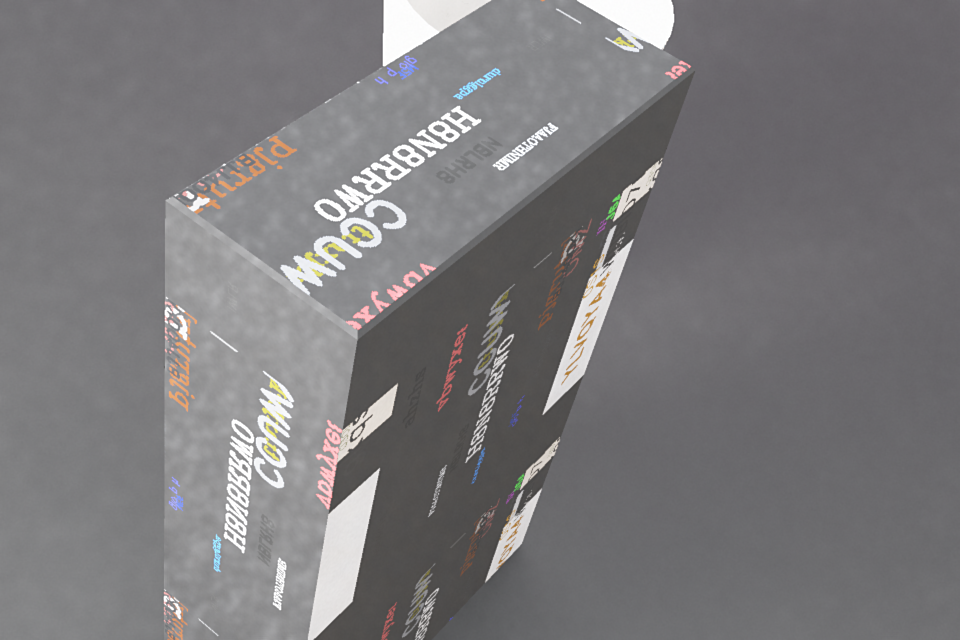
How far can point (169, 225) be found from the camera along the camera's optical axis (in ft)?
0.659

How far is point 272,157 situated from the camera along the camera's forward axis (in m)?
0.207

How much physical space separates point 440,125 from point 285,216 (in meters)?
0.035

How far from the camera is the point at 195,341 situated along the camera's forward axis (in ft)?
0.705

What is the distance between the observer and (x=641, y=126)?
238 mm

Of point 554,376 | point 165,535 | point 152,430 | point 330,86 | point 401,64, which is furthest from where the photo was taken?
point 330,86

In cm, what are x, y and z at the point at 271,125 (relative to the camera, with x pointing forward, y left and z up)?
(46.3, 7.3, 6.8)

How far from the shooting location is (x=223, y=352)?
21.1 cm

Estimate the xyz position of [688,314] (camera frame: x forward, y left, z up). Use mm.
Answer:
(436, -69, 2)

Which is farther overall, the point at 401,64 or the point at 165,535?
the point at 165,535

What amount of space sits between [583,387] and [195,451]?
19.0cm

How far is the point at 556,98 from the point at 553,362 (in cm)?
7.0

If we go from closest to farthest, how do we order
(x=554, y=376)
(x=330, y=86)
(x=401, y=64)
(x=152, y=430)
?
(x=401, y=64) → (x=554, y=376) → (x=152, y=430) → (x=330, y=86)

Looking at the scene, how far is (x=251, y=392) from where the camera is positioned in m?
0.212

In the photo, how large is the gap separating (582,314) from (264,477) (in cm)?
8.4

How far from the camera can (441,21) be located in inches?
15.56

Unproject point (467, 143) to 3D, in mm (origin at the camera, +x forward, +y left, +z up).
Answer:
(218, 2, 29)

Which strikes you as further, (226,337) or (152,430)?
(152,430)

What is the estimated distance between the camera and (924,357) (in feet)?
1.452

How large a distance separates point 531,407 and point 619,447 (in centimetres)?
11.2

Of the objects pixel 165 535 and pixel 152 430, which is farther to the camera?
pixel 152 430

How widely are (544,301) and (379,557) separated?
0.195 feet

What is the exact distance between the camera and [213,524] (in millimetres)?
248
